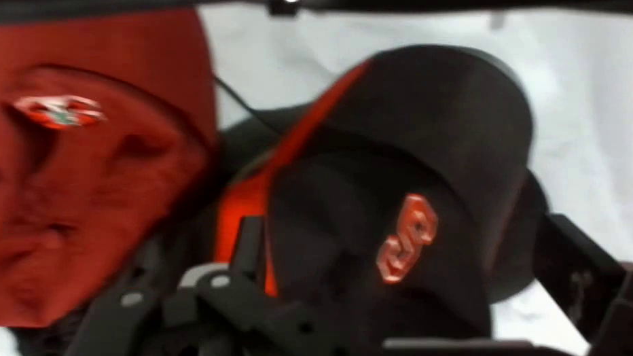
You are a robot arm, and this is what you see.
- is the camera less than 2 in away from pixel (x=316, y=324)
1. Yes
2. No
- 2
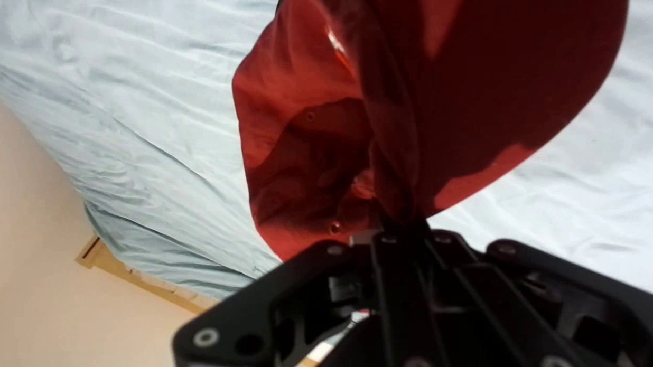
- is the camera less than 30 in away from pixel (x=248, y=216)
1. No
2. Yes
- 1
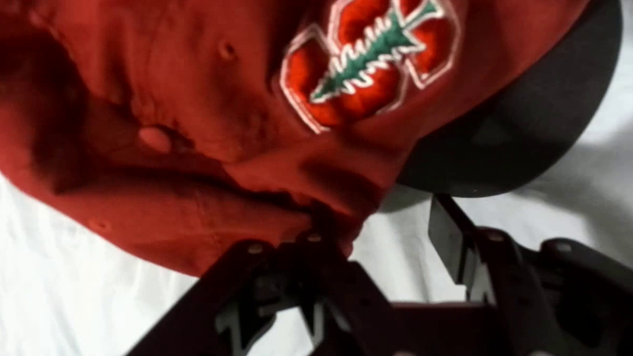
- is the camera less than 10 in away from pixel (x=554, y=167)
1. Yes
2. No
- 1
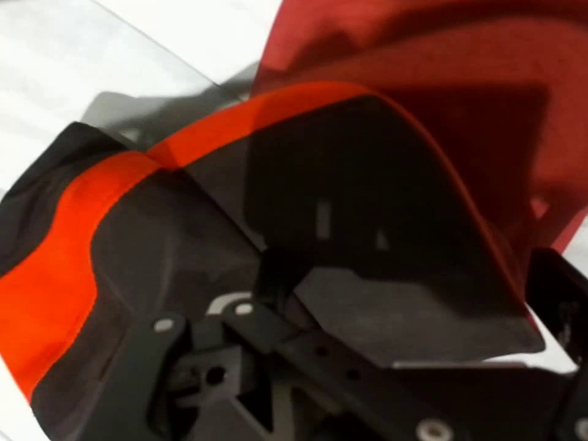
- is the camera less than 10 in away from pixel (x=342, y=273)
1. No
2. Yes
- 2
